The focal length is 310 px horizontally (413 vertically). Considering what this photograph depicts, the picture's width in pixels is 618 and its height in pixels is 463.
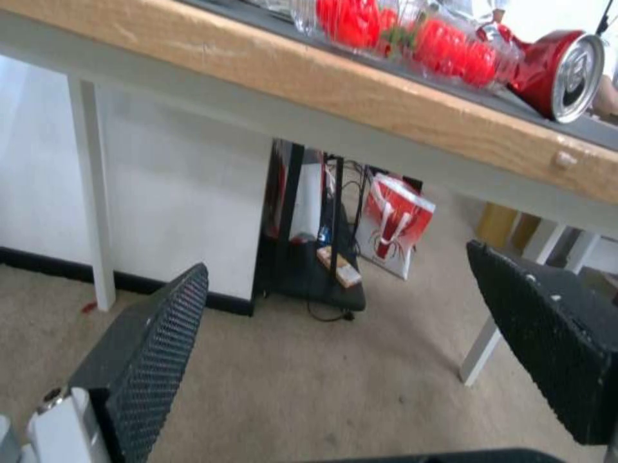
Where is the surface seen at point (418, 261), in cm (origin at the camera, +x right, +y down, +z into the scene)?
(56.2, 9.6, 163.0)

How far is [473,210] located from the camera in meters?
2.446

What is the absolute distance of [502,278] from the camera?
0.096 metres

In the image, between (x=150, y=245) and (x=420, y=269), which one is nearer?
(x=150, y=245)

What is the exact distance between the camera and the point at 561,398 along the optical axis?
0.249 ft

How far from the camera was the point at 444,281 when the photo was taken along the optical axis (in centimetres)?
155.5

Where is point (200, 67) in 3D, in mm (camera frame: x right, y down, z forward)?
(-58, -67, 163)

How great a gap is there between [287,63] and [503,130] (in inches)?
5.05

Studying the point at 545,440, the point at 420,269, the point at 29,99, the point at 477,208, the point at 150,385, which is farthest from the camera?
the point at 477,208

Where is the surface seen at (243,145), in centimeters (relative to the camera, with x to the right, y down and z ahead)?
(-18.0, -18.4, 83.6)

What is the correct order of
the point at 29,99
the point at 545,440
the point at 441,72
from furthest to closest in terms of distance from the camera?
the point at 545,440 → the point at 29,99 → the point at 441,72

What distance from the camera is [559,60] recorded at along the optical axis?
24.0 cm

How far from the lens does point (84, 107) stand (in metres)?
0.679

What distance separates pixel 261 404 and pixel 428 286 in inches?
37.82

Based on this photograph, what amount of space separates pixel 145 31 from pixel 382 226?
131.6 cm

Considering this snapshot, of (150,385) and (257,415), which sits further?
(257,415)

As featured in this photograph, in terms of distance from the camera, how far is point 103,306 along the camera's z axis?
91.7cm

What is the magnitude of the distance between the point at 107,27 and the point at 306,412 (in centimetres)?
83.9

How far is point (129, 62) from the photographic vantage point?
0.181 m

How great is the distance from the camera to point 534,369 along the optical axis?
3.32 inches

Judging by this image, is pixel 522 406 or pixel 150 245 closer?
pixel 150 245

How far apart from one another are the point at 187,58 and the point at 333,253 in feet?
3.239
